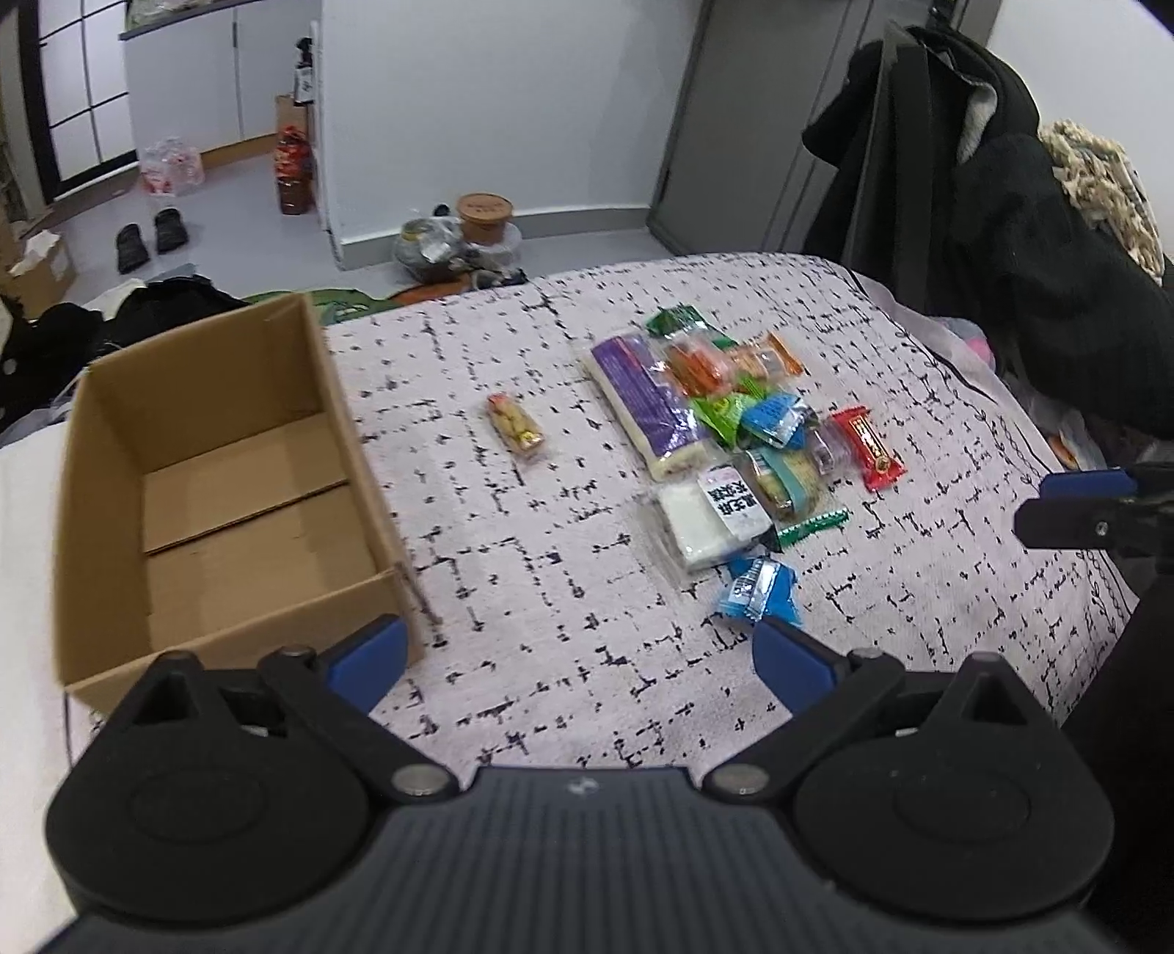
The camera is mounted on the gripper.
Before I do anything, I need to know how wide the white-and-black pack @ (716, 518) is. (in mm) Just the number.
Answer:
72
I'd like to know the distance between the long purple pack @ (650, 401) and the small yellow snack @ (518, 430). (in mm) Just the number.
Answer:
89
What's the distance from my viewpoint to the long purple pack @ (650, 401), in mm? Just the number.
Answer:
357
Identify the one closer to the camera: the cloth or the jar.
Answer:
cloth
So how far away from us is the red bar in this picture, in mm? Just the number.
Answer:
377
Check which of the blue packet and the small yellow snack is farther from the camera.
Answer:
small yellow snack
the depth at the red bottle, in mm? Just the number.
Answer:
1244
